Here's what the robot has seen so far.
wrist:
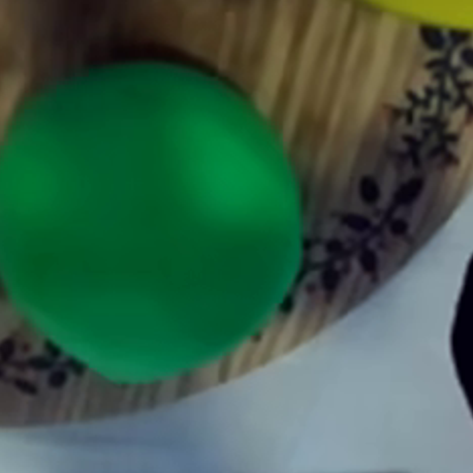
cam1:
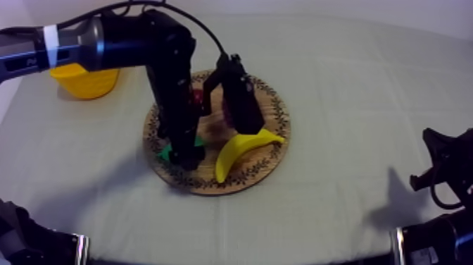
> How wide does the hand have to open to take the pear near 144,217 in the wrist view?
0.067 metres
